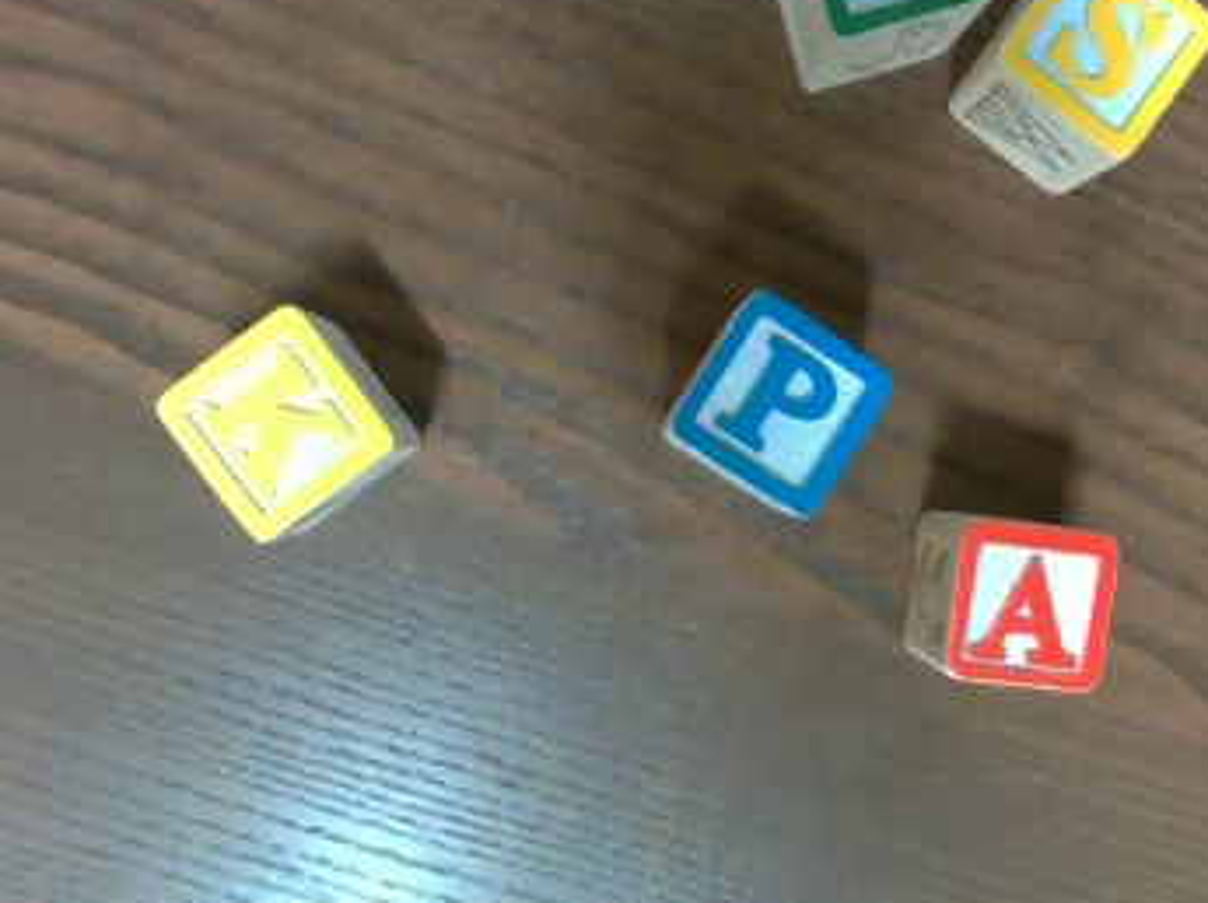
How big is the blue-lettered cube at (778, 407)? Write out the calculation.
Real size ≈ 3.1 cm
Opposite edges: (732, 482), (827, 331)
Size in the image = √((827 − 732)² + (482 − 331)²) = 178 px
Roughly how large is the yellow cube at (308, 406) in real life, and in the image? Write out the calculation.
Real size ≈ 3.3 cm
Opposite edges: (207, 482), (364, 365)
Size in the image = √((364 − 207)² + (482 − 365)²) = 196 px
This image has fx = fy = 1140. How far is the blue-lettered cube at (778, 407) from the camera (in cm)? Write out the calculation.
Distance from the camera = focal length × real size / size in the image = 1140 × 3.1 / 178 = 19.9 cm
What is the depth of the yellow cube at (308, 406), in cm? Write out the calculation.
Distance from the camera = focal length × real size / size in the image = 1140 × 3.3 / 196 = 19.2 cm
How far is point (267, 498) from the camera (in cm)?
19.4
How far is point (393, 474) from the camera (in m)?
0.225
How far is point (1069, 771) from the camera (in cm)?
24.1
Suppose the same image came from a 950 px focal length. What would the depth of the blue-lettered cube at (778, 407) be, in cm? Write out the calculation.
Distance from the camera = focal length × real size / size in the image = 950 × 3.1 / 178 = 16.5 cm
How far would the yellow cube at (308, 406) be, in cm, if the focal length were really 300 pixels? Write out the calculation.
Distance from the camera = focal length × real size / size in the image = 300 × 3.3 / 196 = 5.1 cm
